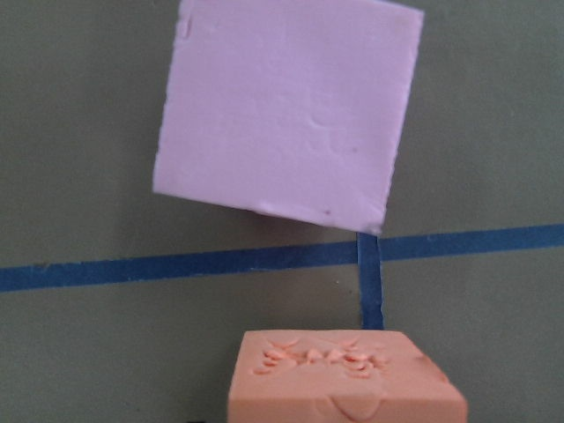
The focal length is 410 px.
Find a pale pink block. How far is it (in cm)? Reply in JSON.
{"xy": [283, 114], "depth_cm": 10.6}
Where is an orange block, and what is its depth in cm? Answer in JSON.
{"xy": [344, 389], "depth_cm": 10.6}
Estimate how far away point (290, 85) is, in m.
0.106
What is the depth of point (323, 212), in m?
0.109
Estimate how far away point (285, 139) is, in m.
0.107
